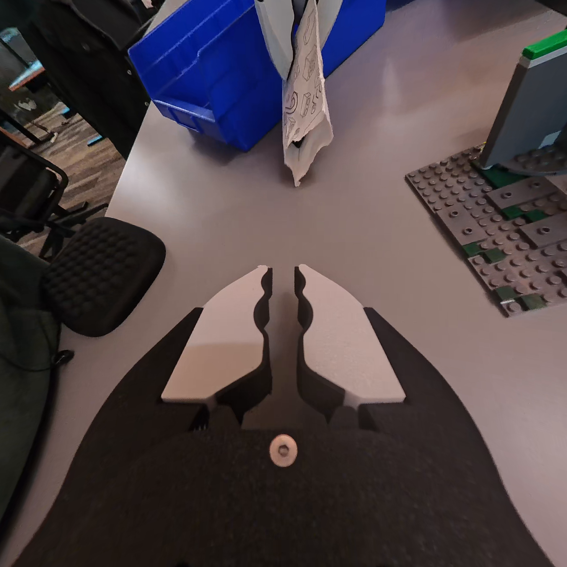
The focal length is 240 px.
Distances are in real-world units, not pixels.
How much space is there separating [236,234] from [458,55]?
0.292 meters

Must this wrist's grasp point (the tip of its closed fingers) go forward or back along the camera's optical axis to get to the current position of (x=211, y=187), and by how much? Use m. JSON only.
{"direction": "forward", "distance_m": 0.145}

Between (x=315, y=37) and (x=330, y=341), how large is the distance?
0.706ft

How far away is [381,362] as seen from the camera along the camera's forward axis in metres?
0.073

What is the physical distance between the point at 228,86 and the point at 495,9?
30.1 cm

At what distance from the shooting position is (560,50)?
113mm

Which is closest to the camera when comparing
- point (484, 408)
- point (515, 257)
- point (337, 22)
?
point (484, 408)

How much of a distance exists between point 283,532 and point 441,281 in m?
0.158

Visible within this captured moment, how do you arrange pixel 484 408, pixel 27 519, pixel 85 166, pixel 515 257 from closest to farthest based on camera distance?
pixel 484 408, pixel 515 257, pixel 27 519, pixel 85 166

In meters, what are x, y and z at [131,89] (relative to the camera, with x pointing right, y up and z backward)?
(-0.601, 0.768, -0.941)

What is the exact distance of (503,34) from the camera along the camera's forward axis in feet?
0.767

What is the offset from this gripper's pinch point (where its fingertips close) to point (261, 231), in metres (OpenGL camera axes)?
(-0.021, 0.041, -0.083)

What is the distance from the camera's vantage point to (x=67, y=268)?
0.282m

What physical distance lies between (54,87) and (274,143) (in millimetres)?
3445

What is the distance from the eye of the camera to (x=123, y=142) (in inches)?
40.44

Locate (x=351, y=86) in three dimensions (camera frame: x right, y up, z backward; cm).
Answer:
(8.1, 23.5, -28.3)

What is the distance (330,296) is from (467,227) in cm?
12.0

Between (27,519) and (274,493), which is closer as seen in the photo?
(274,493)

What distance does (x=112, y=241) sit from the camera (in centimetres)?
27.2

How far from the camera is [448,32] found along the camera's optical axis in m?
0.265

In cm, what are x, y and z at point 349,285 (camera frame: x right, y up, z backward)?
(4.8, -0.1, -17.3)

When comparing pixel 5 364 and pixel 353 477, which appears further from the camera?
pixel 5 364

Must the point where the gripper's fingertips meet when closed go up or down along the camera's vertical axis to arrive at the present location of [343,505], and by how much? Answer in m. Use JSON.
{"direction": "down", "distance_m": 0.048}

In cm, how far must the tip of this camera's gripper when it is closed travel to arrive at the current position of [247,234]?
10.3

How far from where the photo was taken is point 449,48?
9.98 inches

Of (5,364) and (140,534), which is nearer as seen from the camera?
(140,534)

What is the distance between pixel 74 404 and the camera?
0.690ft
